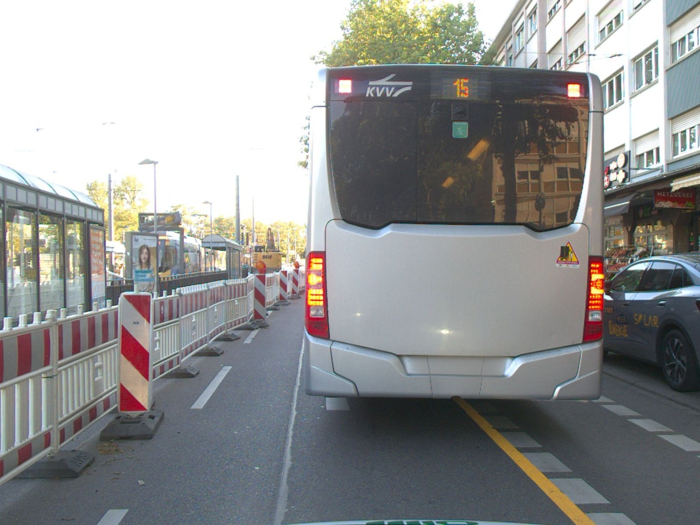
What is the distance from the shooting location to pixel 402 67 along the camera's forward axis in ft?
18.9

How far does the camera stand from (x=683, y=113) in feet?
69.1

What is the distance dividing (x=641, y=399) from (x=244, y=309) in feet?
31.7

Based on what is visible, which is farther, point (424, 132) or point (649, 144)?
point (649, 144)

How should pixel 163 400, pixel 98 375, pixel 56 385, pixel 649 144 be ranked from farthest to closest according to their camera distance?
pixel 649 144
pixel 163 400
pixel 98 375
pixel 56 385

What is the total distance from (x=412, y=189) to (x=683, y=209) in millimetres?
18515

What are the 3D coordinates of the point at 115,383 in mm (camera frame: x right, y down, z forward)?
(-2077, 1019, 6393)

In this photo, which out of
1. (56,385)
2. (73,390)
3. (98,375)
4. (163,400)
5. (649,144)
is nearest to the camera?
(56,385)

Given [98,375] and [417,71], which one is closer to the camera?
[417,71]

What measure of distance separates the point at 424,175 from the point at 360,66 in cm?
103

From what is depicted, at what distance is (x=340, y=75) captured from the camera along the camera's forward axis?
18.8ft

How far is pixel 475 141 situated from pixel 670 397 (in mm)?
4549

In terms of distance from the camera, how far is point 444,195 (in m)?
5.70

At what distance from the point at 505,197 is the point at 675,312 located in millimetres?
3928

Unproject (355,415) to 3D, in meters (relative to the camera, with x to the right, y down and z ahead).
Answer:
(0.04, 1.15, 5.57)

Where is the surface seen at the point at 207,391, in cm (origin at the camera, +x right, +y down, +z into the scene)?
(-164, 142, 822)

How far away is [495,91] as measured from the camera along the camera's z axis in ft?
18.6

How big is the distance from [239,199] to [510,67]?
178 ft

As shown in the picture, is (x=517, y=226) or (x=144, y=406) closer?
(x=517, y=226)

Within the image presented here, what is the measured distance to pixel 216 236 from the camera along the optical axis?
150 ft

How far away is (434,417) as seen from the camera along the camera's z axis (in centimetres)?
642

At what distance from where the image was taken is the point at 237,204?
58.7m

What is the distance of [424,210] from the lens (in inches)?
226
